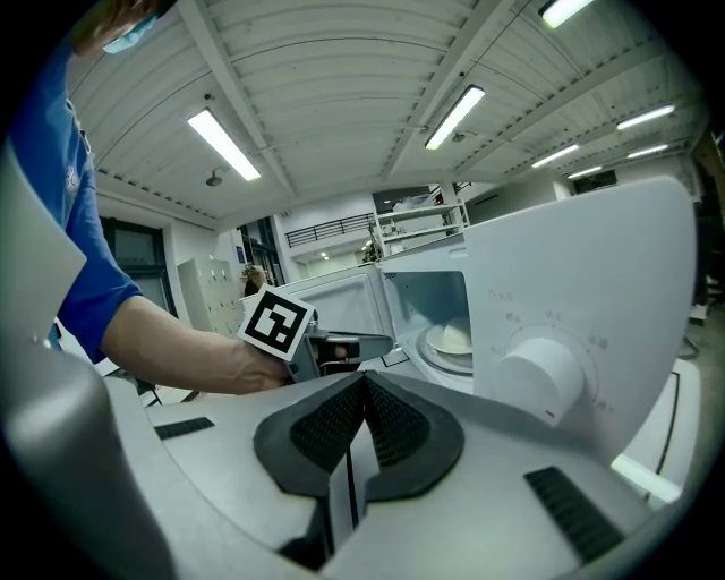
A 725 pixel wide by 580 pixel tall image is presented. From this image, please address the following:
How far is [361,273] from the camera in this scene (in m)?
0.414

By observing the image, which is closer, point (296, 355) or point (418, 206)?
point (296, 355)

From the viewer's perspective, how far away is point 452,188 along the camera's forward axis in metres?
3.232

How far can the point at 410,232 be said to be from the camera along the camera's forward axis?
302.5 centimetres

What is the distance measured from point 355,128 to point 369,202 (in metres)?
2.287

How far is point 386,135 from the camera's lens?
6.583ft

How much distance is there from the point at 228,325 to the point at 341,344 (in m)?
3.064

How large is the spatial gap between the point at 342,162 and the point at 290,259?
2.751 m

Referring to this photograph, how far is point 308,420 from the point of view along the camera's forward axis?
0.200 ft

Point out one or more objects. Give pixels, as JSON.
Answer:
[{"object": "control knob", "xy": [544, 380]}]

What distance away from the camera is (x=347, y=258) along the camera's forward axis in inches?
175.75

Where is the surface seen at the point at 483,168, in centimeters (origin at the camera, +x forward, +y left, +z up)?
(294.2, -265.0, 271.6)

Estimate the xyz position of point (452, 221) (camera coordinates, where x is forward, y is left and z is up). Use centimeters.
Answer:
(337.8, -190.4, 147.3)

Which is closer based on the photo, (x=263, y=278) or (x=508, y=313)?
(x=508, y=313)

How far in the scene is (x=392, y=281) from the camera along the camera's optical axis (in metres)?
0.420

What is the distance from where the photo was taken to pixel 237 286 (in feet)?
9.568

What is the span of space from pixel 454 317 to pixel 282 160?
9.322 ft

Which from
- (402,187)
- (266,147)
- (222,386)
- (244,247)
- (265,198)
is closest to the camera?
(222,386)
